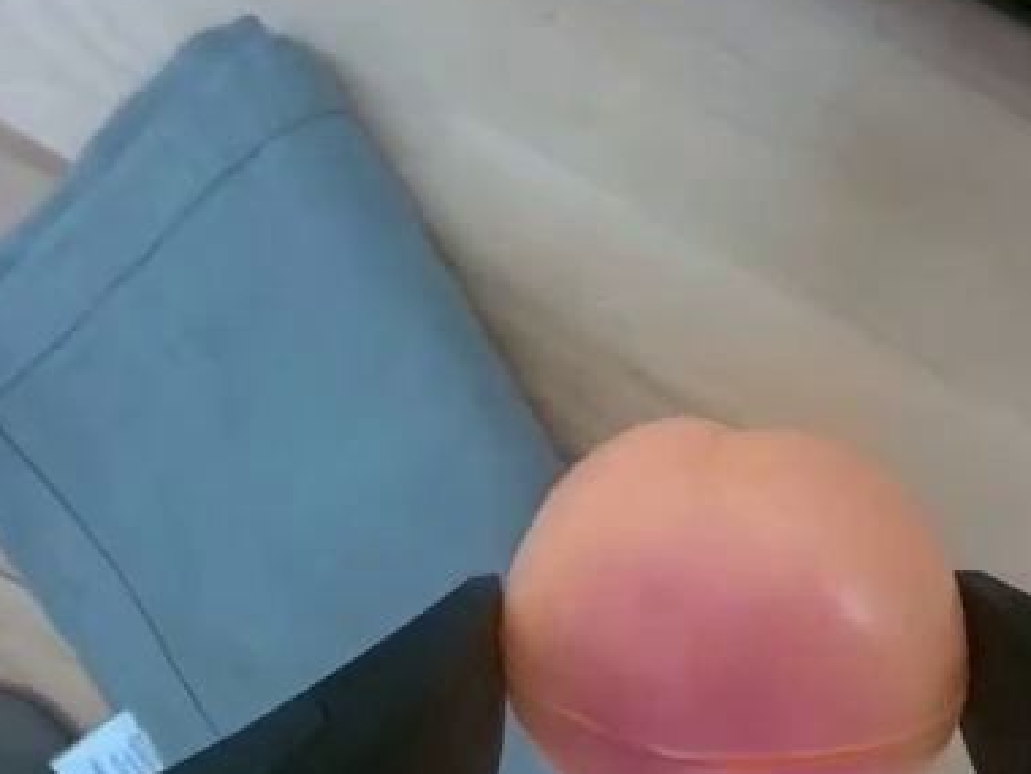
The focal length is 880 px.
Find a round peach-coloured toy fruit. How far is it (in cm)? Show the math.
Location: (733, 636)
Endpoints: (505, 613), (965, 670)
Size in the image = √((965 - 505)² + (670 - 613)²) = 464 px
Physical size ≈ 4.8 cm
Distance = focal length × physical size / size in the image = 880 × 4.8 / 464 = 9.1 cm
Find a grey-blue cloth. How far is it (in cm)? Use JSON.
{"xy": [191, 387], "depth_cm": 15.9}
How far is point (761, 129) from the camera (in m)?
0.143
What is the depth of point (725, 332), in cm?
15.2
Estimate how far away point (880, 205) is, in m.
0.143
